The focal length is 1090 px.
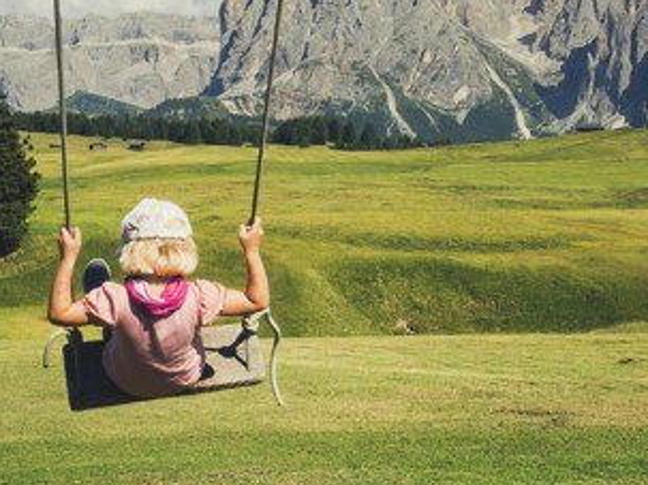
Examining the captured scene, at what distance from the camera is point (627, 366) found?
49036 millimetres

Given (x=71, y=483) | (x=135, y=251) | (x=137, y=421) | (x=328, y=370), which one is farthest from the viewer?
(x=328, y=370)

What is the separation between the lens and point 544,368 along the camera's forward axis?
162 feet

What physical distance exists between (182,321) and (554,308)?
66837 millimetres

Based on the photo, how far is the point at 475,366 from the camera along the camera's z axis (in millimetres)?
50886

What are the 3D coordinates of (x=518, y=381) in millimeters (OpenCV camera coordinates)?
(8200, 5860, 45524)

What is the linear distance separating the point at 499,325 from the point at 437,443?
1687 inches

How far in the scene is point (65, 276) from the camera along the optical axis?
10931mm

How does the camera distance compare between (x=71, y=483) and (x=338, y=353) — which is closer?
(x=71, y=483)

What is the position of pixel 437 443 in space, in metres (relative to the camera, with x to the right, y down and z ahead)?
(3.48, 6.18, 33.11)

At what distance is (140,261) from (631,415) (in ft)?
96.3

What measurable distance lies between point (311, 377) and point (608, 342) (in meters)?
19.8

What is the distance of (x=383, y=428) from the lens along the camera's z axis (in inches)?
1427

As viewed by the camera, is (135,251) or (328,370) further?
(328,370)

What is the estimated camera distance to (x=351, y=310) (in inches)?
3057

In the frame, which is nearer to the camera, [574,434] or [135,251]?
[135,251]

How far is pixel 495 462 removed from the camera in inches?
1166

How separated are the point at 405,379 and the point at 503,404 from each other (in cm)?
751

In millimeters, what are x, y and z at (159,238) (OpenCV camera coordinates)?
(-1655, -39, 10970)

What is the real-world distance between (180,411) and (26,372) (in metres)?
11.5

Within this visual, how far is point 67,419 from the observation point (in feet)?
131

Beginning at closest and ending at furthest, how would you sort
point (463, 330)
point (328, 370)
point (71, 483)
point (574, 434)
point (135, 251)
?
1. point (135, 251)
2. point (71, 483)
3. point (574, 434)
4. point (328, 370)
5. point (463, 330)

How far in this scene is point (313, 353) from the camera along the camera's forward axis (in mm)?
55081
